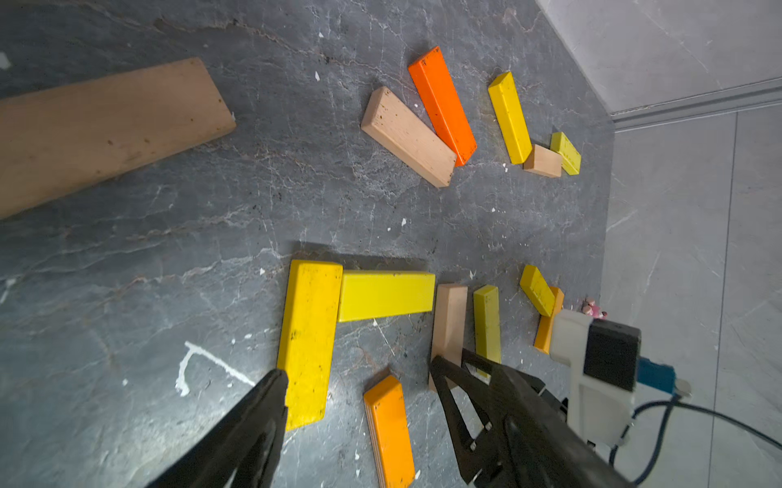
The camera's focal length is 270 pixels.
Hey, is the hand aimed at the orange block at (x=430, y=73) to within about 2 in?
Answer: no
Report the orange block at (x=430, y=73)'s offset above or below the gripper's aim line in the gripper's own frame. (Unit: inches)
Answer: up: 3.8
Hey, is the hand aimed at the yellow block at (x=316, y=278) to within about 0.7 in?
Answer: no
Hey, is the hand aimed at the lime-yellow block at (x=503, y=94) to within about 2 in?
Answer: no
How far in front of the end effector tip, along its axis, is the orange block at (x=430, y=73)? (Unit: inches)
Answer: 7.0
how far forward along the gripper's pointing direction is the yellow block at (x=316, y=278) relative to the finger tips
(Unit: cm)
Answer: 6.9
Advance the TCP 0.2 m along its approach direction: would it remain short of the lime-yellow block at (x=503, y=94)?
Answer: yes
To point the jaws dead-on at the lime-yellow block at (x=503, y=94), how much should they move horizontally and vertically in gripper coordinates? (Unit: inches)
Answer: right: 4.6 and up: 3.2
